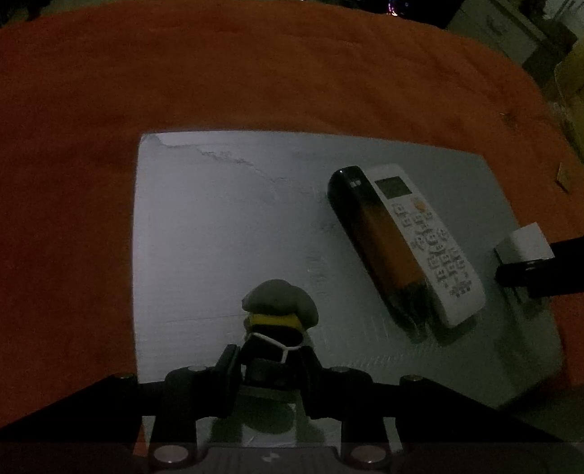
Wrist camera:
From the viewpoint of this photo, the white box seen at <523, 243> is 9 inches away.
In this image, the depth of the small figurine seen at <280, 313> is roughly 6 inches.
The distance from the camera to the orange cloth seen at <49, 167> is 9 inches.
